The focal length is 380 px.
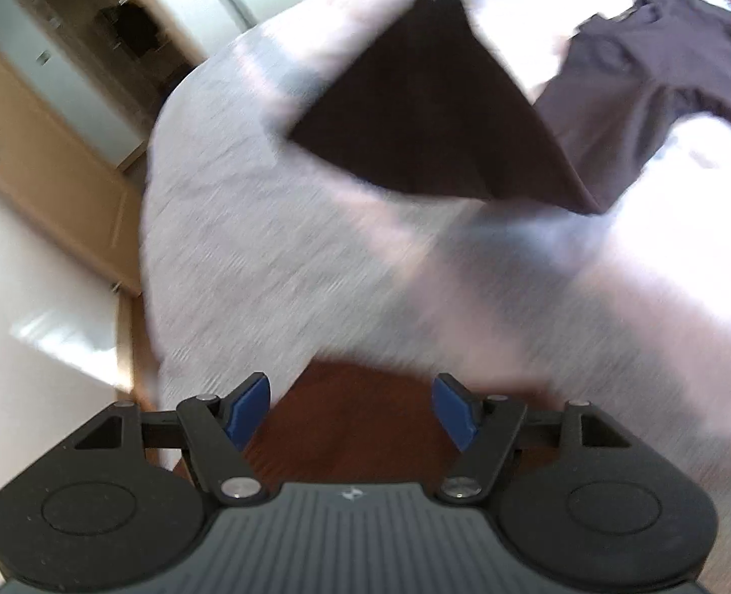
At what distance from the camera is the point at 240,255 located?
0.37m

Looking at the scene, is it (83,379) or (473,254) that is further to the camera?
(83,379)

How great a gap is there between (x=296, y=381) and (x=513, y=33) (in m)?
0.57

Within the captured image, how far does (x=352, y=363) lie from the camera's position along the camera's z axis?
260 millimetres

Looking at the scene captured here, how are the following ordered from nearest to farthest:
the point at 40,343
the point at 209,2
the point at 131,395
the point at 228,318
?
the point at 228,318
the point at 40,343
the point at 131,395
the point at 209,2

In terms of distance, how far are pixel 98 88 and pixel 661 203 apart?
9.704 ft

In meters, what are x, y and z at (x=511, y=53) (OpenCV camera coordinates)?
(0.206, -0.337, 0.415)

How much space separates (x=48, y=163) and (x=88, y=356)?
37.11 inches

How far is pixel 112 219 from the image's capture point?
1519 millimetres

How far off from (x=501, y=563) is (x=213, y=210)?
0.46m

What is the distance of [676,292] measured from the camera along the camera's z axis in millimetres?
183

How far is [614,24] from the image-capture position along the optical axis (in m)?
0.37

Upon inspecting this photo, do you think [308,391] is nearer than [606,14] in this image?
Yes

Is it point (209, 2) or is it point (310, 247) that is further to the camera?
point (209, 2)

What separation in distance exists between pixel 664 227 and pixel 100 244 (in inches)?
71.03

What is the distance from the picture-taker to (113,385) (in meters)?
1.14

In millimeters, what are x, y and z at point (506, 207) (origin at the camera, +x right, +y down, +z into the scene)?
(109, -68, 272)

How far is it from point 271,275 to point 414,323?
15.6 cm

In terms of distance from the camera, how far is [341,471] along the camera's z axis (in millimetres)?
215

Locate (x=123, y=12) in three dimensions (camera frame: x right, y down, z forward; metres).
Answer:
(-1.753, -2.079, 1.716)

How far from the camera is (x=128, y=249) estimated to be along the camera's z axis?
5.013ft

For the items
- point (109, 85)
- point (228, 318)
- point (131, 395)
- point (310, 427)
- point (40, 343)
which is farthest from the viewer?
point (109, 85)

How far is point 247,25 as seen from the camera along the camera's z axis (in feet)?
5.31
